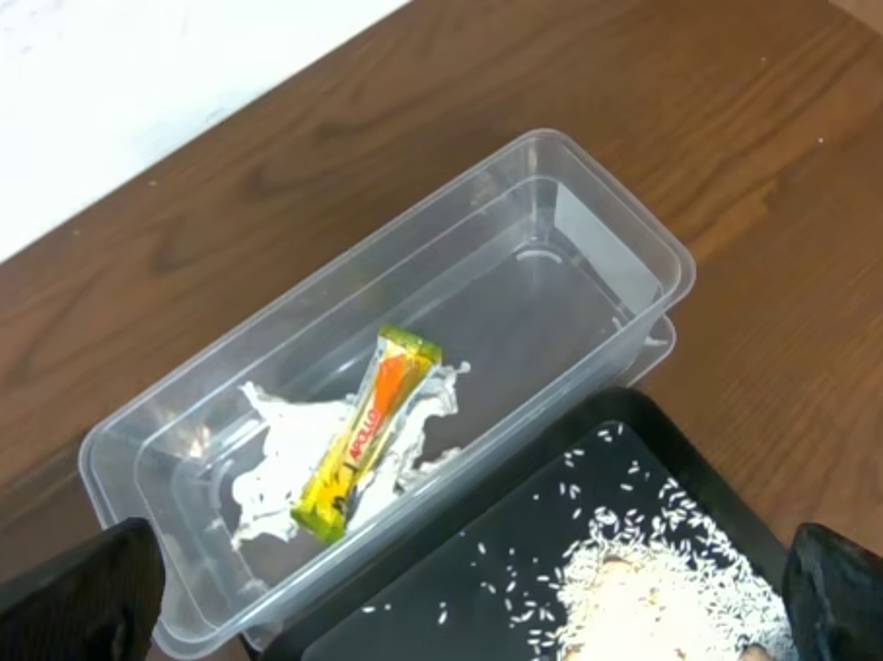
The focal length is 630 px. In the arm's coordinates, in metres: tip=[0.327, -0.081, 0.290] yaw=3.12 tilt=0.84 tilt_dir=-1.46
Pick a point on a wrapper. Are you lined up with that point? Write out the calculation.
Wrapper: pixel (366, 436)
Where the gripper would land, going straight down: (541, 609)
Offset right in the picture ≈ -0.102 m
Offset up in the picture ≈ 0.097 m
Picture right, in the arm's axes = (cos(yaw), sin(yaw)) = (cos(3.12), sin(3.12)) = (-1.000, 0.022)
Picture up, in the arm's axes = (-sin(yaw), cos(yaw)) = (-0.022, -1.000)
Move = offset right × picture right + offset up × picture up = -0.102 × (-1.000, 0.022) + 0.097 × (-0.022, -1.000) = (0.100, -0.099) m
Goal = tip + move = (0.327, -0.081) + (0.100, -0.099) = (0.427, -0.180) m
Distance to move = √(0.100² + (-0.099)²) = 0.141 m
Lined up (within 0.02 m)? 0.141 ≥ 0.02, so no
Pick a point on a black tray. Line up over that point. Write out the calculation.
Black tray: pixel (430, 623)
Where the gripper would land, going straight down: (541, 609)
Offset right in the picture ≈ -0.065 m
Offset up in the picture ≈ -0.008 m
Picture right, in the arm's axes = (cos(yaw), sin(yaw)) = (cos(3.12), sin(3.12)) = (-1.000, 0.022)
Picture up, in the arm's axes = (-sin(yaw), cos(yaw)) = (-0.022, -1.000)
Move = offset right × picture right + offset up × picture up = -0.065 × (-1.000, 0.022) + (-0.008) × (-0.022, -1.000) = (0.065, 0.007) m
Goal = tip + move = (0.327, -0.081) + (0.065, 0.007) = (0.392, -0.074) m
Distance to move = √(0.065² + 0.007²) = 0.065 m
Lined up before the move (within 0.02 m)? 0.065 ≥ 0.02, so no
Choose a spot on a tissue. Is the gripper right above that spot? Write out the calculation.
Tissue: pixel (269, 494)
Where the gripper would land, going straight down: (541, 609)
Offset right in the picture ≈ -0.167 m
Offset up in the picture ≈ 0.064 m
Picture right, in the arm's axes = (cos(yaw), sin(yaw)) = (cos(3.12), sin(3.12)) = (-1.000, 0.022)
Picture up, in the arm's axes = (-sin(yaw), cos(yaw)) = (-0.022, -1.000)
Move = offset right × picture right + offset up × picture up = -0.167 × (-1.000, 0.022) + 0.064 × (-0.022, -1.000) = (0.166, -0.068) m
Goal = tip + move = (0.327, -0.081) + (0.166, -0.068) = (0.493, -0.149) m
Distance to move = √(0.166² + (-0.068)²) = 0.179 m
Lined up (within 0.02 m)? 0.179 ≥ 0.02, so no
